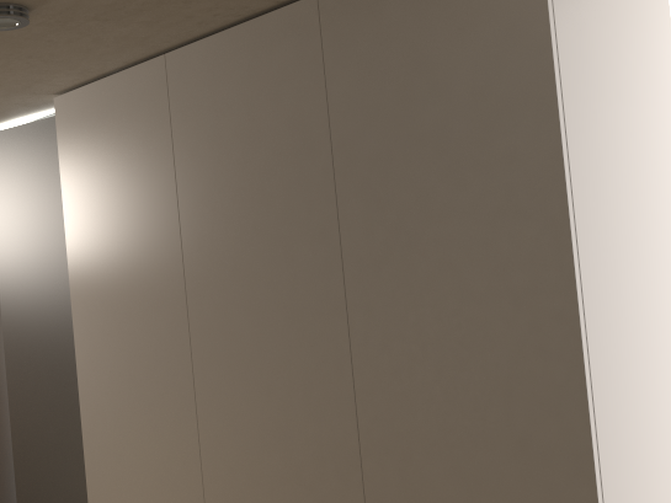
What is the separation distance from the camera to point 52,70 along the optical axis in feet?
13.3

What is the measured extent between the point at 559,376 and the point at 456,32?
3.14 ft

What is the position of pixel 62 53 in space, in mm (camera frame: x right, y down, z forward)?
(-970, -706, 3816)

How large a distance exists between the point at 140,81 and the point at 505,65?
1648mm

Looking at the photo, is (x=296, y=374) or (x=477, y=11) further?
(x=296, y=374)

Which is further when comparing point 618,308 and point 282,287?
point 282,287

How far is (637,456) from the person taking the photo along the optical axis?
114 inches

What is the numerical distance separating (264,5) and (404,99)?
0.66 m

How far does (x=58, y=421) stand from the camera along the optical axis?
4859 mm

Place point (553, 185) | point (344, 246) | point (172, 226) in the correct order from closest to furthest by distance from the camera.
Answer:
point (553, 185) → point (344, 246) → point (172, 226)

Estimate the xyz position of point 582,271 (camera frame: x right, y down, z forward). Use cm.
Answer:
(61, 5, 279)

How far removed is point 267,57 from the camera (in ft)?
11.6

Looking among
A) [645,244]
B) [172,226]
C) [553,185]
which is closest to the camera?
[553,185]

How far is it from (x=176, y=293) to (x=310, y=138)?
0.89 meters

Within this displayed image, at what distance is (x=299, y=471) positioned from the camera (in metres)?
3.51

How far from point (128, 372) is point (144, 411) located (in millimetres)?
174

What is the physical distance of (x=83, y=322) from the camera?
4.41m

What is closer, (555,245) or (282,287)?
(555,245)

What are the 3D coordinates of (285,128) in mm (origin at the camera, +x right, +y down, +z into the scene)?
(-162, -394, 3495)

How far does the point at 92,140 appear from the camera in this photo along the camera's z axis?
4.30m

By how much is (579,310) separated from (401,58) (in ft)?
2.92

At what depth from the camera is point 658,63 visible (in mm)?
3145

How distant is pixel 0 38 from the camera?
3525 millimetres
